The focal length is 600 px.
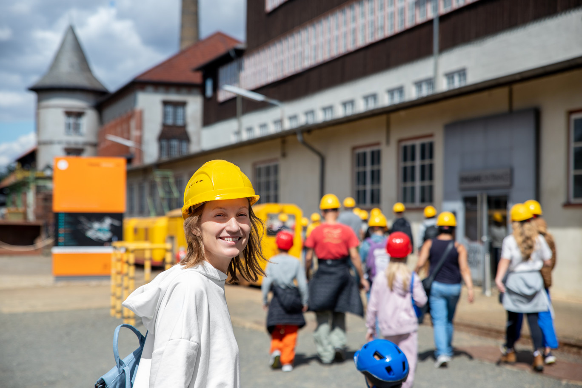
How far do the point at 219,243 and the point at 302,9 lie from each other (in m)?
26.4

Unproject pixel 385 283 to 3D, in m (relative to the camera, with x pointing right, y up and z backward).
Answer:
(0.92, -0.88, -5.93)

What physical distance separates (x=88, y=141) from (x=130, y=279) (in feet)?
178

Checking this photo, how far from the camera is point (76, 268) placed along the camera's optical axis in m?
16.9

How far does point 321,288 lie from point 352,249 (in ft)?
2.10

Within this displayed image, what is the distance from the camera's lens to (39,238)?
3606 centimetres

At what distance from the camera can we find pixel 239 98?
107ft

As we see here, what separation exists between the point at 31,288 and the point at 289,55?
16593mm

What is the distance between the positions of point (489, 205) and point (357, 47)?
413 inches

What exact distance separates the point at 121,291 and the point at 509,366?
288 inches

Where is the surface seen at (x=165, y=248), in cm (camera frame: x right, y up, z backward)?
(-250, -108, -1202)

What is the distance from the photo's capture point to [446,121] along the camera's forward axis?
53.7 ft

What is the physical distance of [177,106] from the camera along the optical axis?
50906 mm

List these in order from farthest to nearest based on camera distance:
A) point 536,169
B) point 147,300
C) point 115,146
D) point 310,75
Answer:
1. point 115,146
2. point 310,75
3. point 536,169
4. point 147,300

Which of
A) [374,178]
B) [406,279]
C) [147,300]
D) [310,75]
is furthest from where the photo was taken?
[310,75]

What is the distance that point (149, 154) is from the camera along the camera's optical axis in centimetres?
4950

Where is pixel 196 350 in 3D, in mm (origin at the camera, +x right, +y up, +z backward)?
(-289, -479, -1854)

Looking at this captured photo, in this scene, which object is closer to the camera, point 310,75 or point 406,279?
point 406,279

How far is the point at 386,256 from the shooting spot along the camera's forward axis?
887cm

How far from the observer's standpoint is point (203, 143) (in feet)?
119

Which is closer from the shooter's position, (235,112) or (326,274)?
(326,274)

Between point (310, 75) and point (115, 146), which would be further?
point (115, 146)

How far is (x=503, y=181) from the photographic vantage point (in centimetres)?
1438
